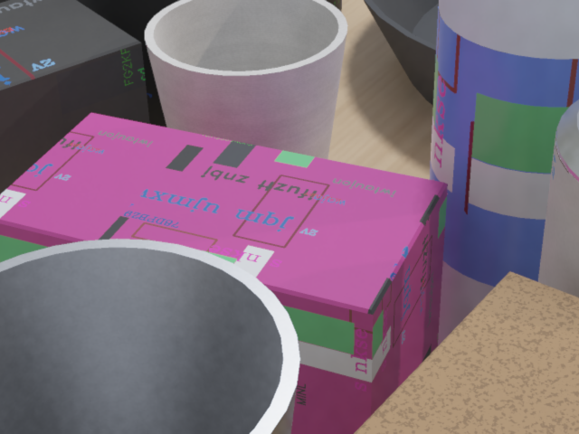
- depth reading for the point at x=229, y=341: 0.249 metres.
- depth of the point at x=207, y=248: 0.309 metres.
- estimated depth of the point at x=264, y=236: 0.312 metres.
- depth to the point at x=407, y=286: 0.313 metres.
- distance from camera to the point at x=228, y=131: 0.393 metres.
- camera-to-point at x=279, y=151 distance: 0.348 metres.
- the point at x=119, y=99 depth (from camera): 0.435 metres.
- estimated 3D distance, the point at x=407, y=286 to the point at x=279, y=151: 0.062 metres.
